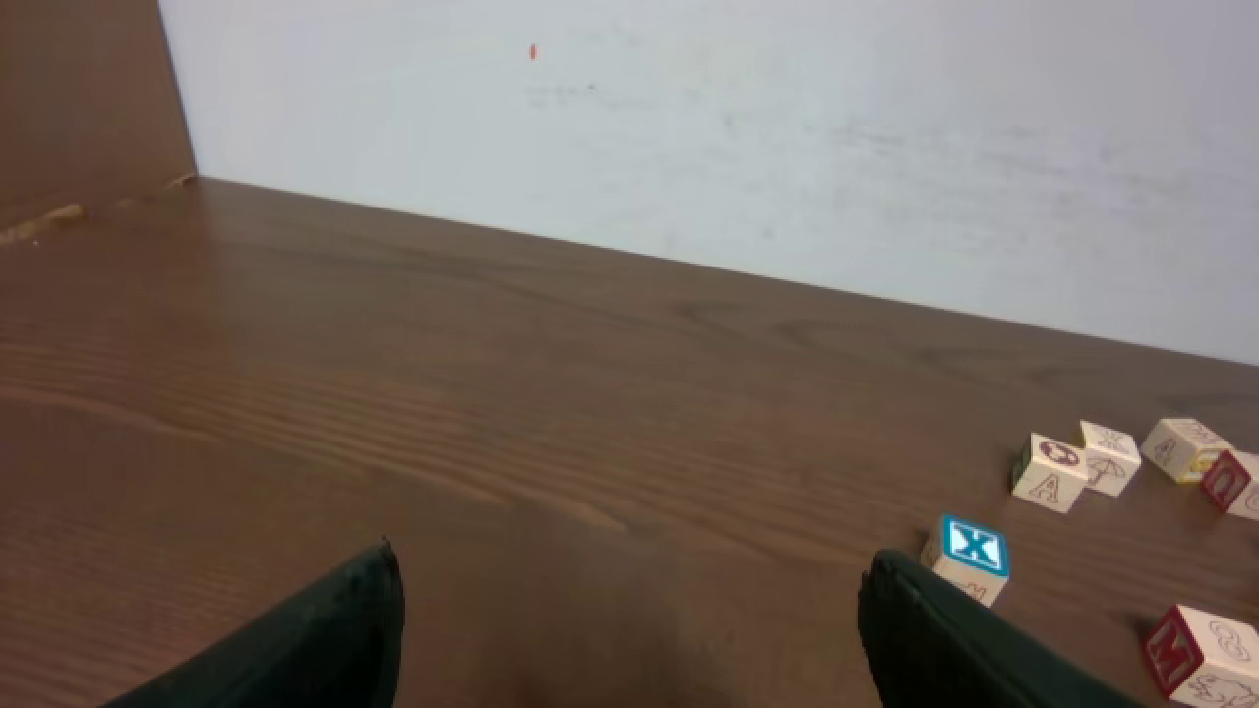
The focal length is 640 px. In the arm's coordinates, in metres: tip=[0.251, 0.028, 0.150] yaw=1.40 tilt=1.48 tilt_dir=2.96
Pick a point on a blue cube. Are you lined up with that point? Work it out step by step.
Blue cube: pixel (972, 555)
Spot straight below the gripper: below the image
Offset right in the image ≈ 0.174 m
Offset up in the image ≈ 0.138 m
Image right, in the arm's axes = (cos(yaw), sin(yaw)) = (cos(1.40), sin(1.40)) = (0.170, 0.985)
Image up, in the arm's axes = (-sin(yaw), cos(yaw)) = (-0.985, 0.170)
Move = offset right * image right + offset up * image up = 0.174 * (0.170, 0.985) + 0.138 * (-0.985, 0.170) = (-0.106, 0.195) m
Goal = tip + move = (0.251, 0.028) + (-0.106, 0.195) = (0.145, 0.223) m
Distance to move = sqrt((-0.106)^2 + 0.195^2) = 0.222 m
Lined up (within 0.02 m)? 0.222 >= 0.02, so no
